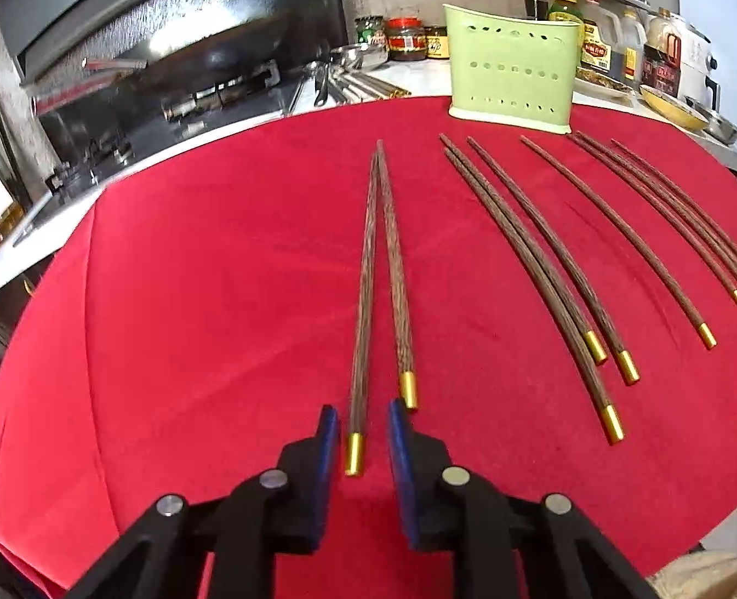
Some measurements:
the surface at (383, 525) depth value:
100 mm
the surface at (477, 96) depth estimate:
302 mm
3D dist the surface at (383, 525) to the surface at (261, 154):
339 mm
